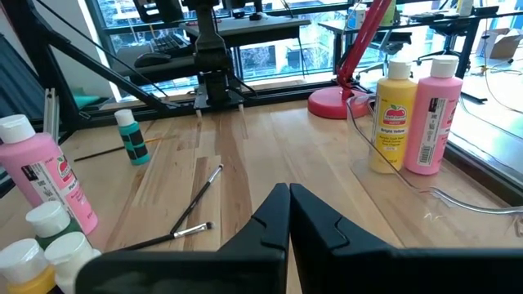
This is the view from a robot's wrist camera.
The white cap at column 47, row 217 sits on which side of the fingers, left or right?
Left
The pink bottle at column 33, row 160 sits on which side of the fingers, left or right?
Left
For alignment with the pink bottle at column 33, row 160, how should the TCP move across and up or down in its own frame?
259 mm to the left; 55 mm down
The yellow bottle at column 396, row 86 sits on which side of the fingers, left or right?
Right
